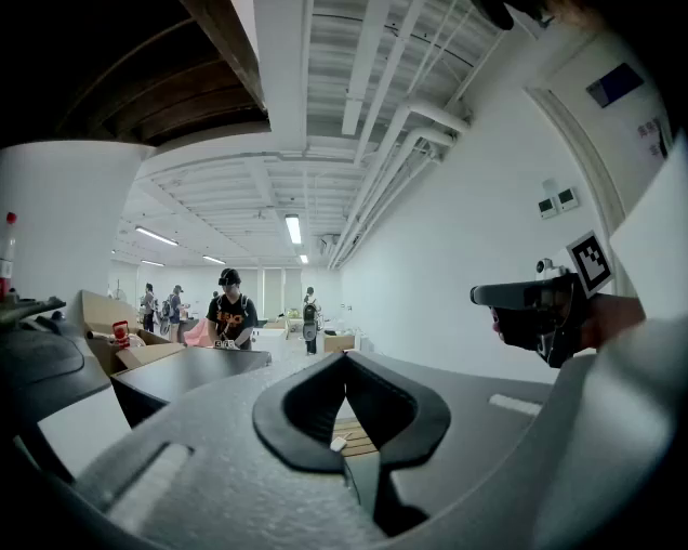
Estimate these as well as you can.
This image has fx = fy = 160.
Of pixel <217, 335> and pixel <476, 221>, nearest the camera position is pixel <476, 221>.
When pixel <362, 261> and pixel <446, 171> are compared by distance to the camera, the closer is pixel <446, 171>.
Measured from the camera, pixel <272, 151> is 46 in away.
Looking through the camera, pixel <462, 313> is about 42 in away.
